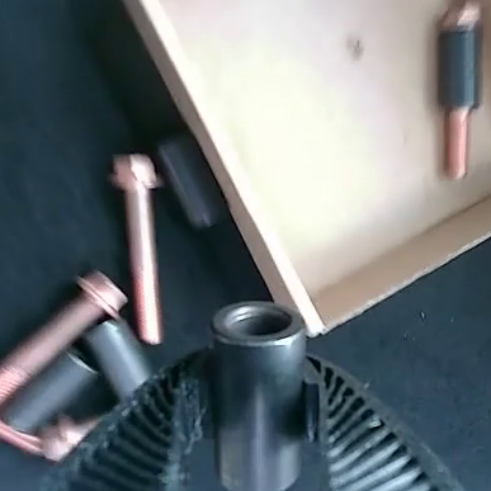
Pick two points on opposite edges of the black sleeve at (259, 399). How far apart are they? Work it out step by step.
Actual size ≈ 1.9 cm
Edges: (212, 399), (305, 399)
Apparent size = 305 - 212 = 93 px
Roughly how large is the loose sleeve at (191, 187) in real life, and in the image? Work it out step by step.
Actual size ≈ 3.8 cm
Edges: (168, 139), (210, 226)
Apparent size = √((210 - 168)² + (226 - 139)²) = 97 px
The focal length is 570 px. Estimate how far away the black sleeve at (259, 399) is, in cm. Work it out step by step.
Depth = focal length · actual size / apparent size = 570 · 1.9 / 93 = 11.6 cm
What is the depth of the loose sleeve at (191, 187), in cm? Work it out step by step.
Depth = focal length · actual size / apparent size = 570 · 3.8 / 97 = 22.3 cm
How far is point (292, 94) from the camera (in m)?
0.254
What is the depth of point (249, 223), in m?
0.225
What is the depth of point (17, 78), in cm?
22.2
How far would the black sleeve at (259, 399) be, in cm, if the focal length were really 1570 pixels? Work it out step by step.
Depth = focal length · actual size / apparent size = 1570 · 1.9 / 93 = 32.1 cm
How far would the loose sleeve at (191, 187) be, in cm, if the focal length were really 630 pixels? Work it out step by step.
Depth = focal length · actual size / apparent size = 630 · 3.8 / 97 = 24.7 cm
